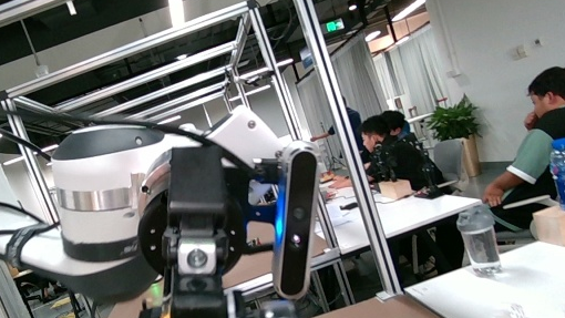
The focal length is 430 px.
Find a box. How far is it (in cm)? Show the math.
Location: (553, 222)
Opposite edges: (552, 207), (552, 243)
Apparent size = 243 - 207 = 36 px
True size: about 10.9 cm
Distance = focal length * true size / apparent size = 430 * 10.9 / 36 = 130.2 cm
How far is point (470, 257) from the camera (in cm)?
128.0
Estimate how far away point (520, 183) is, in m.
2.304
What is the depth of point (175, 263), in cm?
27.7
